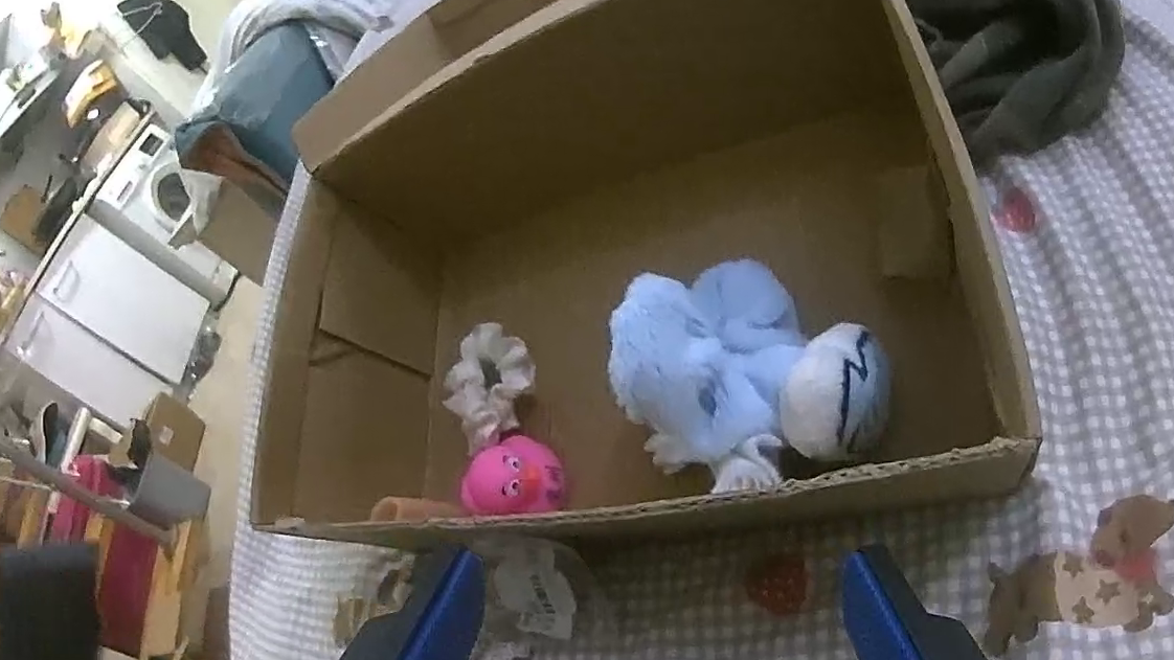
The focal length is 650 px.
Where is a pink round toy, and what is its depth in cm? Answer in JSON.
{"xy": [515, 479], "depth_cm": 25.1}
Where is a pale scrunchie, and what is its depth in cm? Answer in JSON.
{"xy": [491, 376], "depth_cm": 30.1}
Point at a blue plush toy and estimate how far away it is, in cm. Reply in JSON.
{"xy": [726, 366], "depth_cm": 19.4}
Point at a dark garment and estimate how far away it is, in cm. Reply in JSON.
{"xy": [1007, 14], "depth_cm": 23.1}
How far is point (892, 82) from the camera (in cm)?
24.0
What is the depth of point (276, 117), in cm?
52.2
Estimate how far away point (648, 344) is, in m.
0.184
